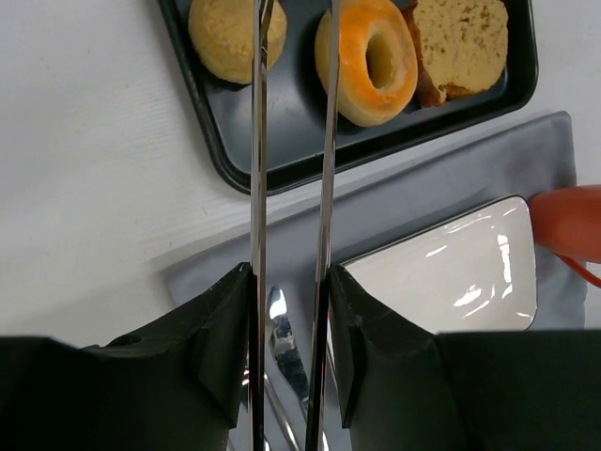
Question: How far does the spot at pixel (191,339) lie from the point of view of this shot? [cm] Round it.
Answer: 7 cm

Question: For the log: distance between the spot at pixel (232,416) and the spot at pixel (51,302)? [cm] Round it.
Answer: 20 cm

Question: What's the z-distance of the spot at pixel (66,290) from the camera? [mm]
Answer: 243 mm

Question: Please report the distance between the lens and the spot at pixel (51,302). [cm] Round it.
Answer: 24 cm

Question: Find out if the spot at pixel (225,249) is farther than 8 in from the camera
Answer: yep

